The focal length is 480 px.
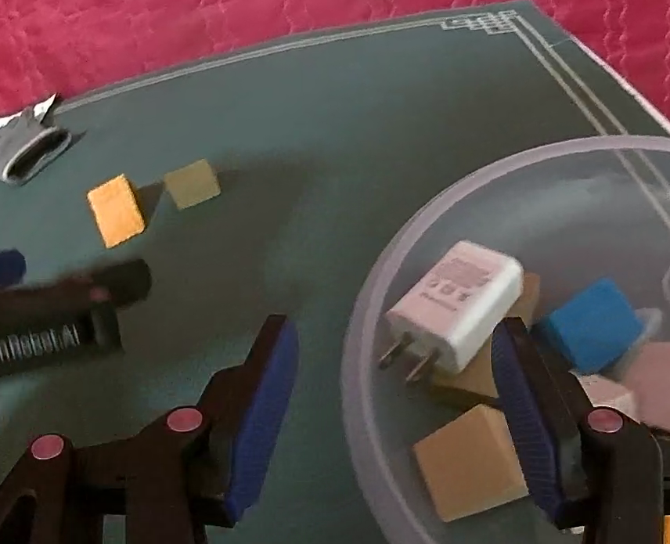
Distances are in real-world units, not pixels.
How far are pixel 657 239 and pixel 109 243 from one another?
31.8cm

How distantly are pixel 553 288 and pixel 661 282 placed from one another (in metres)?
0.05

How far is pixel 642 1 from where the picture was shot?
17.49 inches

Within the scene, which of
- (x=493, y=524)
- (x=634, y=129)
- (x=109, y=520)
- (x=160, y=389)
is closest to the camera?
(x=493, y=524)

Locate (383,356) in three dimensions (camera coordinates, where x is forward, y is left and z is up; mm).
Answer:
(161, -16, -29)

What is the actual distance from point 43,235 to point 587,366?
14.43 inches

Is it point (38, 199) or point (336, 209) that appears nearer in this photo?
point (336, 209)

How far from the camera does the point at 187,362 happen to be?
0.21 meters

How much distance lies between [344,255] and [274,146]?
13.4cm

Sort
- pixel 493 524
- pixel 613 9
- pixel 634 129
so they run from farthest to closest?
pixel 613 9 > pixel 634 129 > pixel 493 524

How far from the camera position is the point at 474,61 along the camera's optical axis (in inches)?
14.48

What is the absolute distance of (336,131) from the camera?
1.087 ft

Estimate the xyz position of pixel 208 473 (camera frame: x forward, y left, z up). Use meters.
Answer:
(0.076, 0.022, -0.035)

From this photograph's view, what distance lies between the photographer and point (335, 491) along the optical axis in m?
0.16

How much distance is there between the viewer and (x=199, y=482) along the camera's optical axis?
74mm

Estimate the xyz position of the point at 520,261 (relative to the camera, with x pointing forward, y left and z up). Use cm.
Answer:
(20.4, -8.2, 0.4)

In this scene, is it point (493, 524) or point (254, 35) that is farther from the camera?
point (254, 35)

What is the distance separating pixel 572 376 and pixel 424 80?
1.072ft

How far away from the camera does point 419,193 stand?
10.29 inches

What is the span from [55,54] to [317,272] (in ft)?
1.83

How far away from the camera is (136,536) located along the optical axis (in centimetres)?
5.8

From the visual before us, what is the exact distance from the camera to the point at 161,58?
541 millimetres

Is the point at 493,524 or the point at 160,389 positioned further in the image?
the point at 160,389
